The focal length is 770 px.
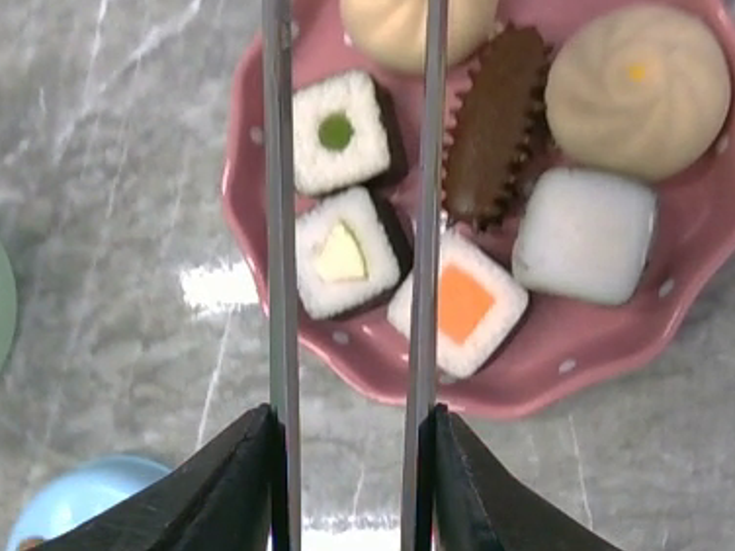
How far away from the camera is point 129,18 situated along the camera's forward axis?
36.0 centimetres

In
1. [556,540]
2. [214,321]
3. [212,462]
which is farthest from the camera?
[214,321]

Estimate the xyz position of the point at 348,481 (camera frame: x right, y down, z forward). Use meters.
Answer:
(-0.008, 0.084, 0.309)

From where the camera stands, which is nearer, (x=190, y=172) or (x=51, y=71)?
(x=190, y=172)

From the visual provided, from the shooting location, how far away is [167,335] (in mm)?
342

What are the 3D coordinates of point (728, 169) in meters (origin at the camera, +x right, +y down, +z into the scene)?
(0.120, -0.035, 0.257)

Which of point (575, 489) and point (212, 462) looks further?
point (575, 489)

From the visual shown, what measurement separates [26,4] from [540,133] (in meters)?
0.263

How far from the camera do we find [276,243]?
0.150m

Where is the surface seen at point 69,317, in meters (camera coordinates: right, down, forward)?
(-0.139, 0.020, 0.359)

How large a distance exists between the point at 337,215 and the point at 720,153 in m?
0.134

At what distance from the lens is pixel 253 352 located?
1.074 feet

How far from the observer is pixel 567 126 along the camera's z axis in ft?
0.849

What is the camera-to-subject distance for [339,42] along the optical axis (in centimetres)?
31.5

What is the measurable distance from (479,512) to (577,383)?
18.1 cm

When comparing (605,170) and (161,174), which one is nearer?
(605,170)

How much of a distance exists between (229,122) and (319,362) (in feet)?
0.339

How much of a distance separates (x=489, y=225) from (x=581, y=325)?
4.9 cm

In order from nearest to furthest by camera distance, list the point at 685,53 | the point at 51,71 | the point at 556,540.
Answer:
the point at 556,540, the point at 685,53, the point at 51,71

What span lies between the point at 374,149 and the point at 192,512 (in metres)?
0.207

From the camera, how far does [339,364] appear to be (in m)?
0.288

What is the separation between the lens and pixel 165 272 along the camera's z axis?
344 mm

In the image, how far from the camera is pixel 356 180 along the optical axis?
285 mm
